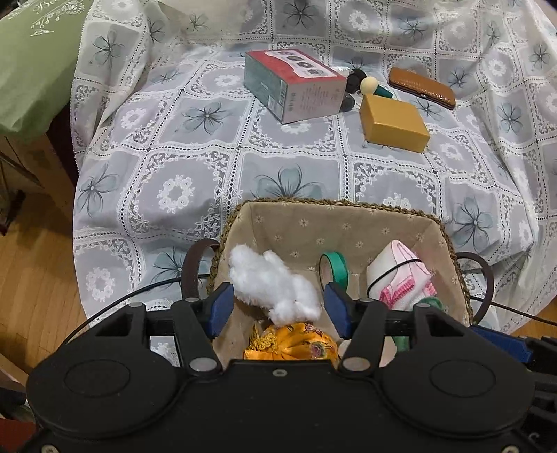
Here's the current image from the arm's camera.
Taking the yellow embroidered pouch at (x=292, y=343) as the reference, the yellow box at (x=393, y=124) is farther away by 91 mm.
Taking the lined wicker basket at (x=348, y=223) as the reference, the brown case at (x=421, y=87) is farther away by 154 mm.
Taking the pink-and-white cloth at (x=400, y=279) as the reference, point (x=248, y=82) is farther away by 137 mm.
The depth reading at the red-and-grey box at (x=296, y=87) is 288 mm.
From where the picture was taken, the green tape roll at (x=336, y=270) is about 259 mm away.
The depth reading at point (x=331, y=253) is 276 mm.
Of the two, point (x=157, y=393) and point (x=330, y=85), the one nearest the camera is point (x=157, y=393).
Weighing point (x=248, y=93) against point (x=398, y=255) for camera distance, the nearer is point (x=398, y=255).
